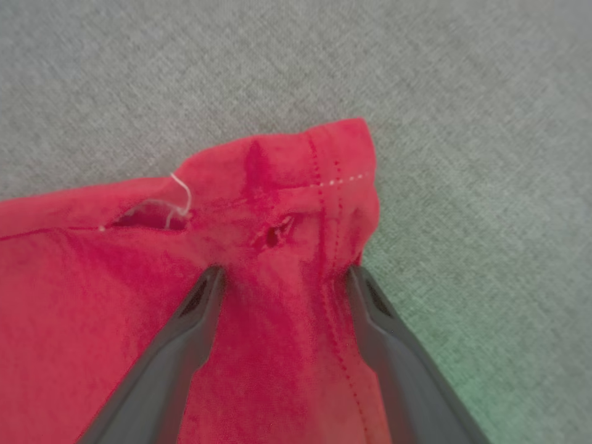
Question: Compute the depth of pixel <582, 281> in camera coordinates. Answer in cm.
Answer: 11.5

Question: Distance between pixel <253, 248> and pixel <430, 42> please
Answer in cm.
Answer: 10.2

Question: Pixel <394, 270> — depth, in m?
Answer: 0.113

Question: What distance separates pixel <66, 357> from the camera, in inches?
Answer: 3.8

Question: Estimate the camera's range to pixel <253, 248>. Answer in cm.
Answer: 10.4

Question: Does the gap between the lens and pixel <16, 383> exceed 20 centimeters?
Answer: No.

